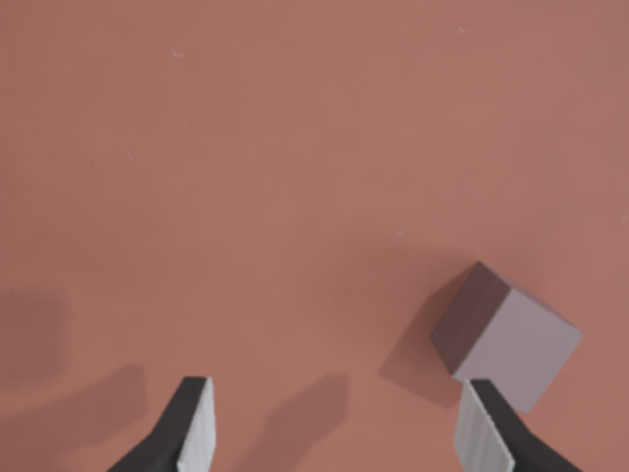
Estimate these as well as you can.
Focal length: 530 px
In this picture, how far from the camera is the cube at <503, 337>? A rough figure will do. 15 cm
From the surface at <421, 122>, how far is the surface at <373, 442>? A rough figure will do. 12 cm
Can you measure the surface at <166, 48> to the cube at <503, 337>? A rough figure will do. 14 cm
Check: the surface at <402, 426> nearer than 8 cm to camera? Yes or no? no
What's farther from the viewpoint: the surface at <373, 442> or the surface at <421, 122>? the surface at <373, 442>
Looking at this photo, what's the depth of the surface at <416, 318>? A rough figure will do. 18 cm
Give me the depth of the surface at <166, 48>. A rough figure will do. 16 cm
